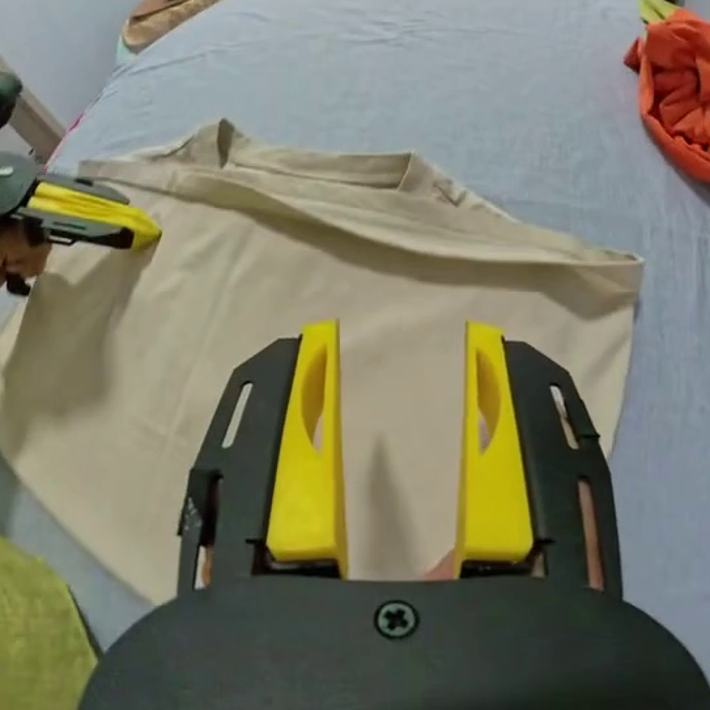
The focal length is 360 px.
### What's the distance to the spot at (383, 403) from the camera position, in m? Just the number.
0.292

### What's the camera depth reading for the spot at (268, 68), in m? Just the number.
0.446

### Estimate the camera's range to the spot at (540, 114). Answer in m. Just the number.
0.341

